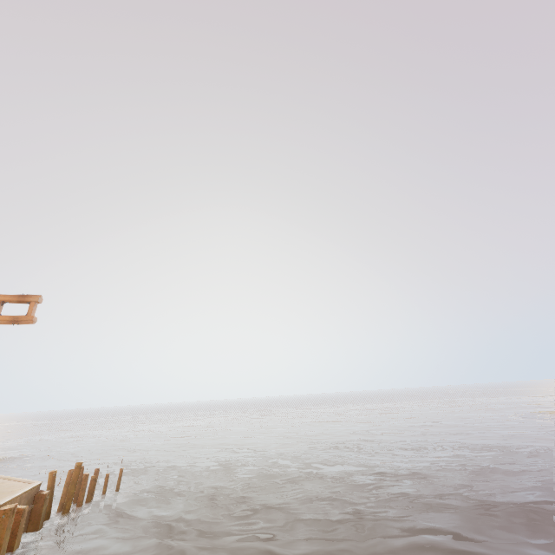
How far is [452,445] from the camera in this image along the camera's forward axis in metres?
25.9

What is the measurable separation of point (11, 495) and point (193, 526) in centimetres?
720

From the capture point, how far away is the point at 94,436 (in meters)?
52.9

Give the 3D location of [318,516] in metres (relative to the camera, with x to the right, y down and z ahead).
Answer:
(1.90, 11.03, 12.81)

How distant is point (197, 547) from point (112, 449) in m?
33.3

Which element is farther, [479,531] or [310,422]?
[310,422]

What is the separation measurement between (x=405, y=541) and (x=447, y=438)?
24331mm

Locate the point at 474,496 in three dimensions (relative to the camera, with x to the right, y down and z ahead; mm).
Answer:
(9914, 11004, 13945)

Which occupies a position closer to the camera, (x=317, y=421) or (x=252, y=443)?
(x=252, y=443)

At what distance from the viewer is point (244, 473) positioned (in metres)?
20.9

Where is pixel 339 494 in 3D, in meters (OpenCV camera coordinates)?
(3.43, 12.01, 15.34)

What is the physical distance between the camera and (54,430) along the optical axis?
74.2 m

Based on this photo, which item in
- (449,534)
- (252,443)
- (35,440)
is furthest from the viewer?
(35,440)

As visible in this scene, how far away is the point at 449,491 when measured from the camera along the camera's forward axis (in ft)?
48.6

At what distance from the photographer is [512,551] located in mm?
9297

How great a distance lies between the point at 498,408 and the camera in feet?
187

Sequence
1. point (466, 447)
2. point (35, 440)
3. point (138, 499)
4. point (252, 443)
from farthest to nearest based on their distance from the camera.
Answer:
point (35, 440), point (252, 443), point (466, 447), point (138, 499)

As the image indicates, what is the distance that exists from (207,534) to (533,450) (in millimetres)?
25788

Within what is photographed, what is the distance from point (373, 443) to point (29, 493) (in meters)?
28.3

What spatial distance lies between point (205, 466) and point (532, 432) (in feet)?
111

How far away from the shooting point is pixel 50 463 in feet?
96.3

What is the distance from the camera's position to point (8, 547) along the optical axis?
30.9 ft

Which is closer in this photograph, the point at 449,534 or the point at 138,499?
the point at 449,534
